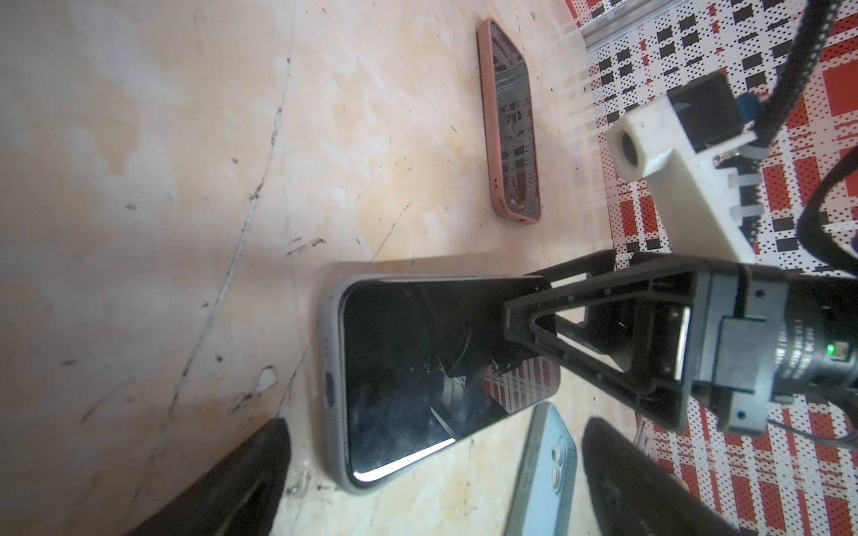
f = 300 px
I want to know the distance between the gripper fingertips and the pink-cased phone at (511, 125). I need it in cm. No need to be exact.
Roughly 22 centimetres.
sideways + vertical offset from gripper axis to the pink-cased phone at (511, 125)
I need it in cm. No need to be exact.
6 centimetres to the right / 7 centimetres up.
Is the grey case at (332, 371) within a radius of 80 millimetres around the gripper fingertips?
Yes.
